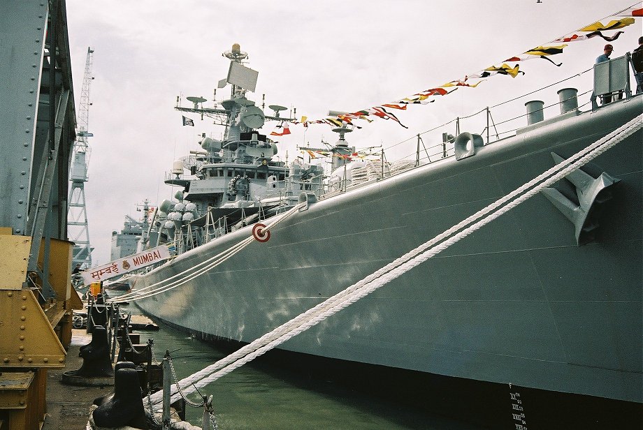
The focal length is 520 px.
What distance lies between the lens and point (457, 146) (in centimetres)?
689

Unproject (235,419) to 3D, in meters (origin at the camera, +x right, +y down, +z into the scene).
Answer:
(-1.26, 2.99, 7.54)

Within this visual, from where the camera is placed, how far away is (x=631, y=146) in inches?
212

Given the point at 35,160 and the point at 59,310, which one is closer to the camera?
the point at 35,160

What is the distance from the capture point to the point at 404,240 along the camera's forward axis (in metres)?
7.63

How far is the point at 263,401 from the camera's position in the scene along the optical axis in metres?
8.48

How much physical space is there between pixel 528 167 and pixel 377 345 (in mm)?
3717

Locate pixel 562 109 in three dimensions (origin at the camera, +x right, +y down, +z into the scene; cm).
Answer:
(289, -127, 618)

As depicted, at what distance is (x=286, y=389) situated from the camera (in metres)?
9.31

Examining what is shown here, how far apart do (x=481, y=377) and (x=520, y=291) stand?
1.32m

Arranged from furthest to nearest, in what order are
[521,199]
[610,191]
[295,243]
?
[295,243] → [610,191] → [521,199]

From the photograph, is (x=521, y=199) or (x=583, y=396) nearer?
(x=521, y=199)

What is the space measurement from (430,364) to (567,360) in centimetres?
200

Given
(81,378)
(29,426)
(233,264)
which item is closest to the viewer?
(29,426)

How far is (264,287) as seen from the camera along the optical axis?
35.4 feet

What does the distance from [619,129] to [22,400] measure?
18.1ft

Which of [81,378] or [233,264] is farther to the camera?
[233,264]

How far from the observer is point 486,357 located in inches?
261

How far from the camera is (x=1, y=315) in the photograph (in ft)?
10.6

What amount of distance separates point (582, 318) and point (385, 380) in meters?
3.37

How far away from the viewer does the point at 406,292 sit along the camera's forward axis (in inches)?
300

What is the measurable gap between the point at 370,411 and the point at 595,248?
13.4ft

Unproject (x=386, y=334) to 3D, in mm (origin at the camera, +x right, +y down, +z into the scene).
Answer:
(1018, 1856, 8031)
